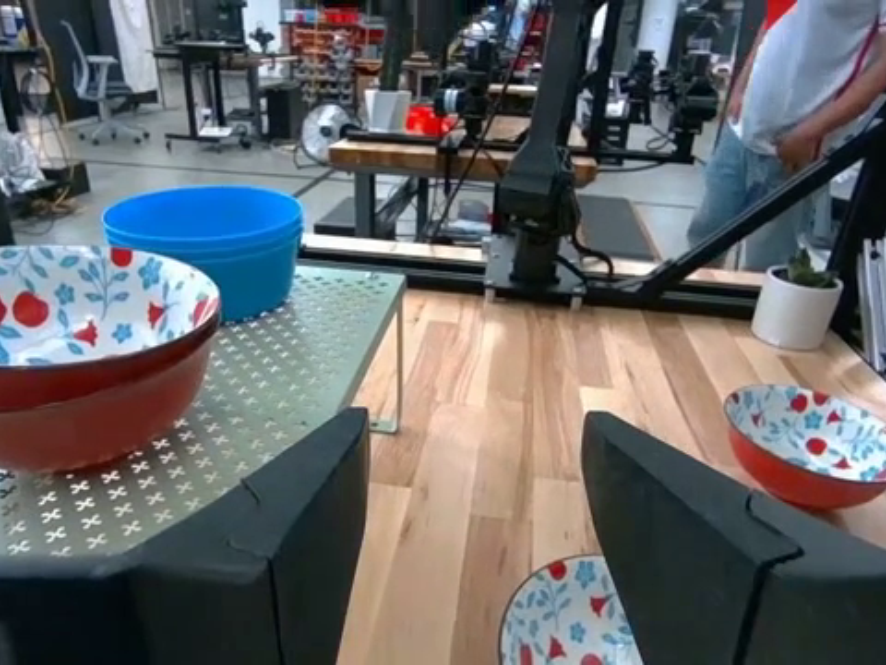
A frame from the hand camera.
### would 20 cm of forward travel leave the gripper short of the top blue bowl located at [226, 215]
Answer yes or no.
yes

### Should the end effector go left or right so it's aligned with the top blue bowl? Use a full sentence.
To center on the top blue bowl, the arm must translate left.

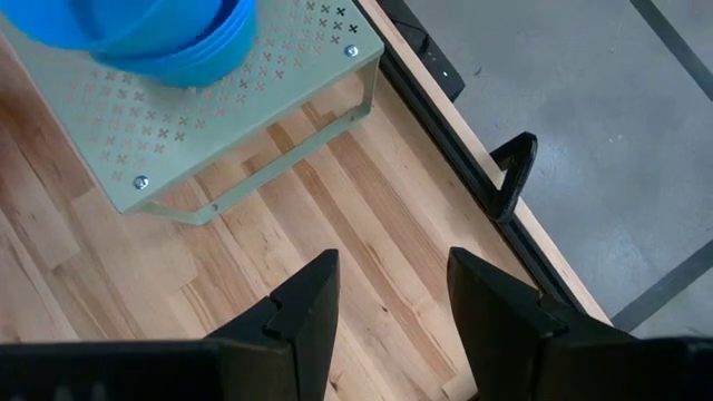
### would 6 cm of forward travel leave the gripper short of the blue bowl located at [95, 32]
Answer yes or no.
yes

### Should the end effector go left or right so it's aligned with the blue bowl located at [95, 32]? Use a full sentence.
To center on the blue bowl located at [95, 32], the arm must translate left.

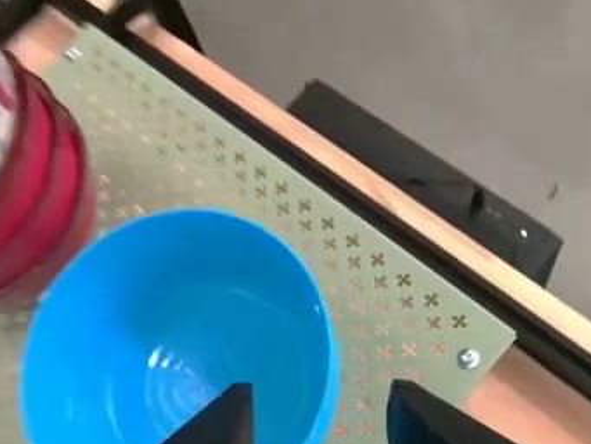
### would 20 cm of forward travel leave the gripper short of the blue bowl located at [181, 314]
Answer yes or no.
no

### Should the end effector go left or right so it's aligned with the blue bowl? Use a full sentence.
To center on the blue bowl, the arm must translate left.

